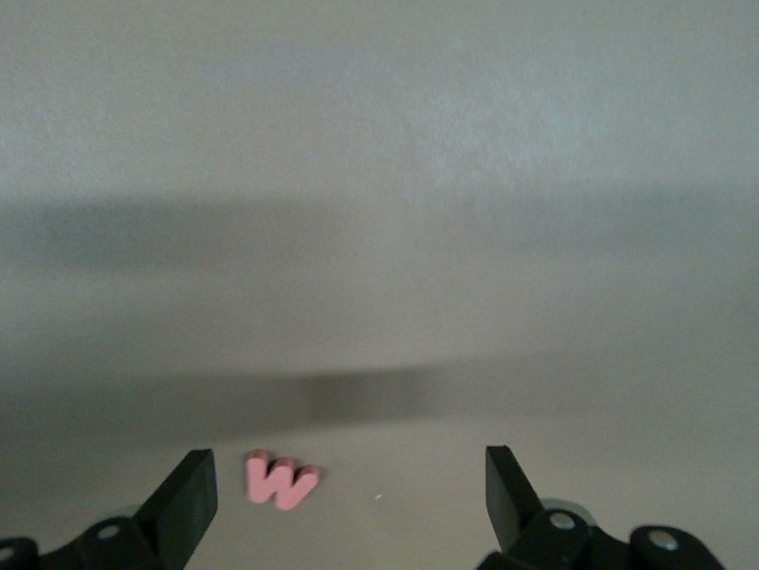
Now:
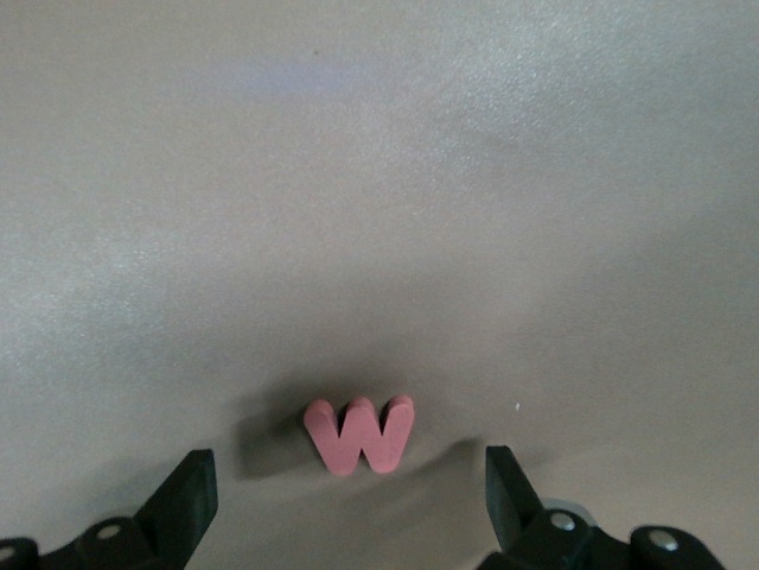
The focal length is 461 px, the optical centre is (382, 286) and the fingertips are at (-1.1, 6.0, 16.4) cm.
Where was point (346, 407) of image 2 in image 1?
[275, 461]
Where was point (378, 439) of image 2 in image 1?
[288, 489]
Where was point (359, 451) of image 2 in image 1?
[274, 492]
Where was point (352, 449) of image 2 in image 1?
[270, 489]
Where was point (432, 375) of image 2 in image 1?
[336, 461]
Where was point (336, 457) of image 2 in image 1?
[259, 491]
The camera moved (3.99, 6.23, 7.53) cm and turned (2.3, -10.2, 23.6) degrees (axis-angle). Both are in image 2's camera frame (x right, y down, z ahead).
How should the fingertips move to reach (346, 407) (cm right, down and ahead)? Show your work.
In image 1: (275, 461)
Lens distortion: small
With the camera's turn undone = (275, 461) rotated by (-2.3, 10.2, -23.6) degrees = (438, 492)
Parallax in x = 438 - 346 = 92 px
Pixels from centre = 438 - 382 = 56 px
Depth = (focal length × move right - pixels from centre × move ahead) / parallax = (461 × 3.99 - 56 × 7.53) / 92 = (1839.39 - 421.68) / 92 = 1417.71 / 92 = 15.4 cm
Right of the camera = (x - centre x) × depth / focal length = (346 - 382) × 15.4 / 461 = -1.2 cm
Down from the camera = (y - centre y) × depth / focal length = (407 - 286) × 15.4 / 461 = 4.0 cm
From the fingertips = (right, down, depth) - fingertips = (-1.2, 4.0, 15.4) - (-1.1, 6.0, 16.4) = (-0.1, -2.0, -1.0) cm
Between the fingers? no
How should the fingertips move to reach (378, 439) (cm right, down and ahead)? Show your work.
In image 1: (288, 489)
Lens distortion: small
With the camera's turn undone = (288, 489) rotated by (-2.3, 10.2, -23.6) degrees = (462, 515)
Parallax in x = 462 - 378 = 84 px
Pixels from centre = 462 - 382 = 80 px
Depth = (focal length × move right - pixels from centre × move ahead) / parallax = (461 × 3.99 - 80 × 7.53) / 84 = (1839.39 - 602.4) / 84 = 1236.99 / 84 = 14.7 cm
Right of the camera = (x - centre x) × depth / focal length = (378 - 382) × 14.7 / 461 = -0.1 cm
Down from the camera = (y - centre y) × depth / focal length = (439 - 286) × 14.7 / 461 = 4.9 cm
From the fingertips = (right, down, depth) - fingertips = (-0.1, 4.9, 14.7) - (-1.1, 6.0, 16.4) = (1.0, -1.1, -1.7) cm
Between the fingers? maybe
